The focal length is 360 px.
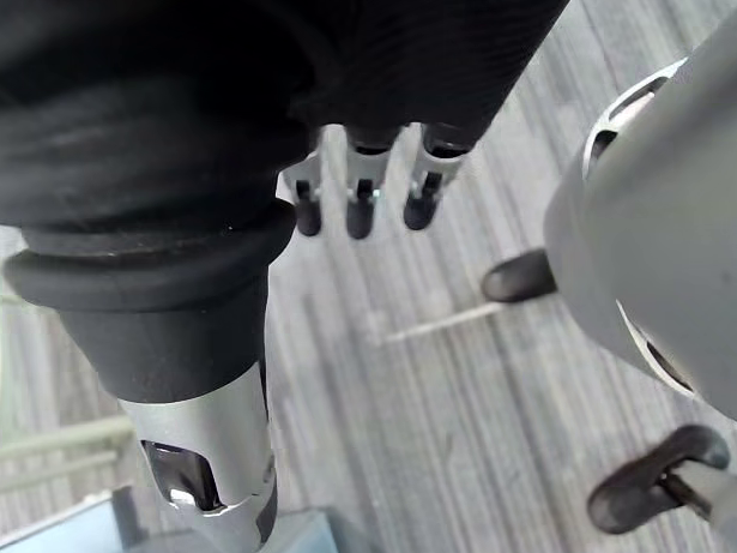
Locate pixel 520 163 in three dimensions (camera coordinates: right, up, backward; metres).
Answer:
(0.240, 0.178, -0.591)

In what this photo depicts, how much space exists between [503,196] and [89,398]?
3.679 feet

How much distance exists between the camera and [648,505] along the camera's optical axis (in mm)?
494

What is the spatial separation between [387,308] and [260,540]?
1.837 ft

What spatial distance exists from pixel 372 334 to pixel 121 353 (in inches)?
23.92

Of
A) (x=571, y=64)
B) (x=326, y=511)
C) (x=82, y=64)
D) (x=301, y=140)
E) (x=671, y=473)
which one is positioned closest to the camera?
(x=82, y=64)

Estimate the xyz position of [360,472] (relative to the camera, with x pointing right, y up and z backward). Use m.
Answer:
(-0.016, -0.354, -0.648)

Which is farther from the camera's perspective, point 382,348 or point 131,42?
point 382,348

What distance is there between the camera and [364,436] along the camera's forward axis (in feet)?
2.130

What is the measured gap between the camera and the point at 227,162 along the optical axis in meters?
0.050

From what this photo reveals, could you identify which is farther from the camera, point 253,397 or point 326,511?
point 326,511

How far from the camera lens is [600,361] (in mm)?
537

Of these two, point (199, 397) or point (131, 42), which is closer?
point (131, 42)

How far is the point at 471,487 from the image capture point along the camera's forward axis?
581mm

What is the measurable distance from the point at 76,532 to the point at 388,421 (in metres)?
0.731

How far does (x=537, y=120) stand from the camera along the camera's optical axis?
586 millimetres

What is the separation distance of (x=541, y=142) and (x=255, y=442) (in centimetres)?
63.2

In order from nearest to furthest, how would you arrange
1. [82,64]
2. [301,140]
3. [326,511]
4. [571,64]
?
[82,64] → [301,140] → [571,64] → [326,511]

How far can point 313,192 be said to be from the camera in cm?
16.2

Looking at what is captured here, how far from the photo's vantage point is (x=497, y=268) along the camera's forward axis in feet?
1.922

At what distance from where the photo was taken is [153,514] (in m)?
0.831

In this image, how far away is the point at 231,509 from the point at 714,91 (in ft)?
0.648

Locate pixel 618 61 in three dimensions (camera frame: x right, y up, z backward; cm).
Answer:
(36.7, 31.5, -55.4)
